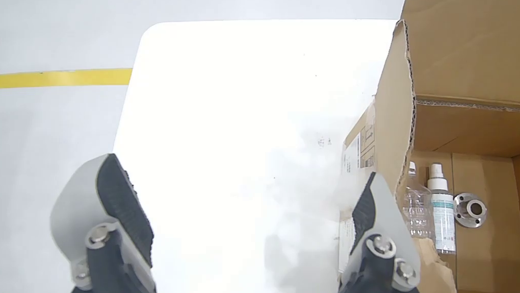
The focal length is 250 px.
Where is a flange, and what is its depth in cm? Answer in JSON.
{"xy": [471, 211], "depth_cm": 37.3}
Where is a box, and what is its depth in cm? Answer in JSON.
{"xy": [479, 54], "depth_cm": 24.2}
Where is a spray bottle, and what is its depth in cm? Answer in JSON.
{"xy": [441, 210], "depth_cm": 35.5}
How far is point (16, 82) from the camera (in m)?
1.340
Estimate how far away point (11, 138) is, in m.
1.237
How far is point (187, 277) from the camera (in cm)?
40.2
